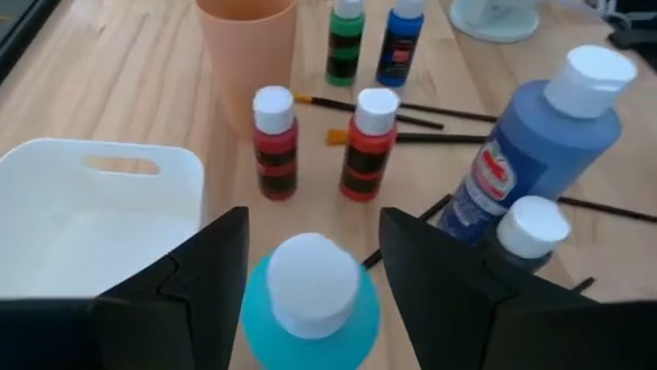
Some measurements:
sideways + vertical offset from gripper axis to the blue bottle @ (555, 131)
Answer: 12.2cm to the right and 0.6cm up
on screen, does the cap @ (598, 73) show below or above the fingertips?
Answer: above
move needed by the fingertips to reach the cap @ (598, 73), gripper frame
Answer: 12.9cm to the right, 3.4cm up and 7.4cm forward
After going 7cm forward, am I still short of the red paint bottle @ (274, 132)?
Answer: yes
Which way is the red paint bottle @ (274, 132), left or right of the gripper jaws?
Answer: left
